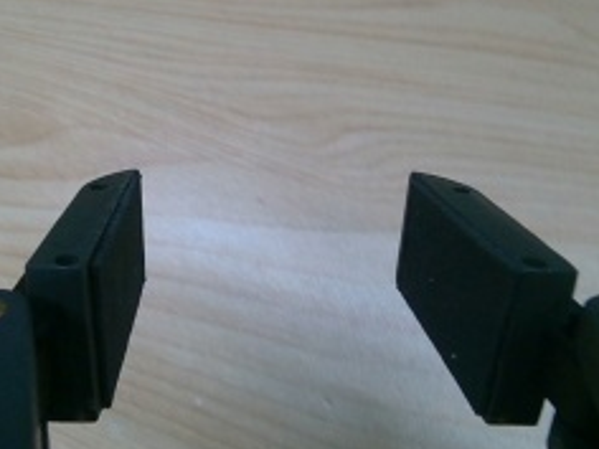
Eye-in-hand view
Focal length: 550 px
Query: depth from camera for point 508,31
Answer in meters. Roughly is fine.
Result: Around 0.21 meters.
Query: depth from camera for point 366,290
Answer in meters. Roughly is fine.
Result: Around 0.16 meters.
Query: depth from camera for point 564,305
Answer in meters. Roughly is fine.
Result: Around 0.08 meters.
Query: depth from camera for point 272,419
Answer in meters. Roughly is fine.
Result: Around 0.14 meters.
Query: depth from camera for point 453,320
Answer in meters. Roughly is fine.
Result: Around 0.09 meters.
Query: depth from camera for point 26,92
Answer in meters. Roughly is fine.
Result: Around 0.20 meters.
